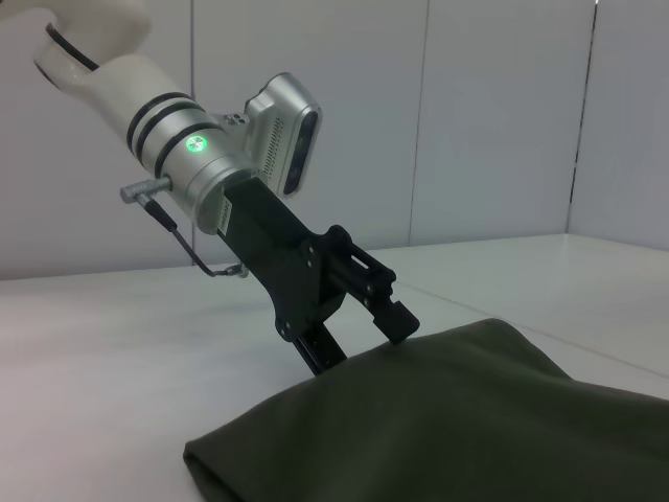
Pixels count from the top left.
How far is the point at (108, 53) from me, looking through this camera? Answer in cm. Format: JSON
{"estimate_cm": 45.8}

Assess if the point at (91, 276) is at a larger distance from the camera than the point at (217, 169). Format: JSON
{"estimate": true}

What distance separates the point at (554, 301) from the camera? Answer in cm. Format: JSON
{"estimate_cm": 76.8}

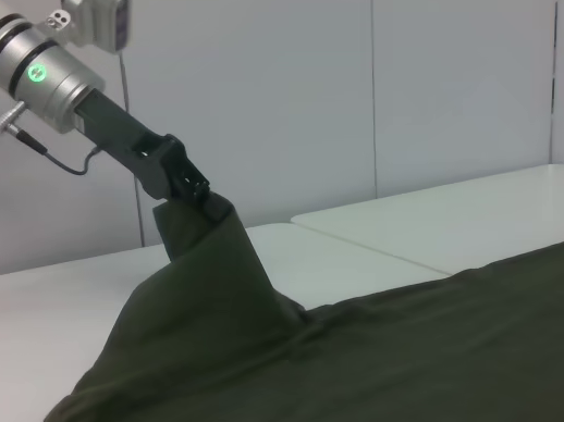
How far is the point at (544, 150) from me, looking through this camera? Answer in cm. Format: JSON
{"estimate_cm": 125.5}

Assess if the point at (457, 331) is at a larger distance from the camera than the point at (111, 274). Format: JSON
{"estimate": false}

What distance separates the point at (277, 282) from the camera? Answer in cm. Format: JSON
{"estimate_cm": 66.6}

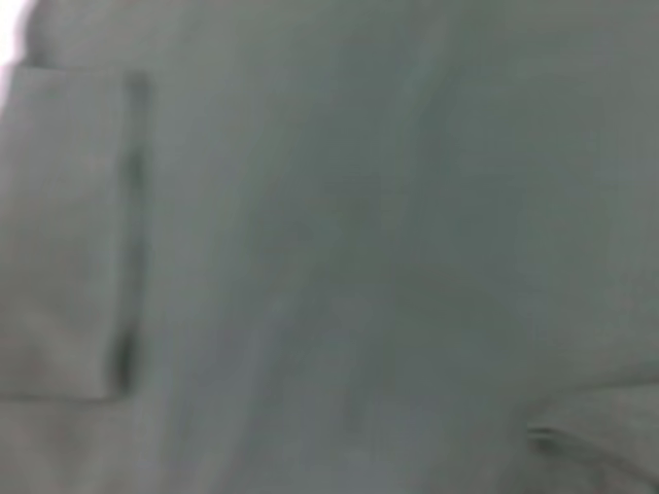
How far is the point at (493, 87) from me, looking through this camera? Answer in cm. Format: JSON
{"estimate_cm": 28.7}

Assess if the point at (322, 31) is at a larger distance from the camera than the point at (545, 124). Format: JSON
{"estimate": true}

What distance separates the point at (58, 139) from the camera? Answer in cm. Format: JSON
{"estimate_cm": 35.1}

